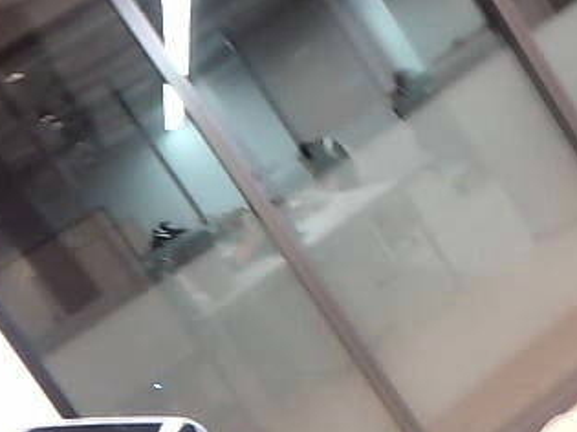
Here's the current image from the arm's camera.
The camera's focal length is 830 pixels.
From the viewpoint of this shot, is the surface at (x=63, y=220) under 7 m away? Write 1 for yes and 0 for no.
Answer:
1
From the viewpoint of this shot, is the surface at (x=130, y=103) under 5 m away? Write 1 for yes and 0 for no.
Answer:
1
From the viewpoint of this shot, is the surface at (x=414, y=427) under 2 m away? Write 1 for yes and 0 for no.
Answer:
0
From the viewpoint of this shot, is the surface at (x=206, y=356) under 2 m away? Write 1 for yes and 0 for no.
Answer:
0
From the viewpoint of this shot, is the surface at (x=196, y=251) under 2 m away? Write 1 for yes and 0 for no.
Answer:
0
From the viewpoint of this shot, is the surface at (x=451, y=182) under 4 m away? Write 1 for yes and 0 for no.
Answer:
1
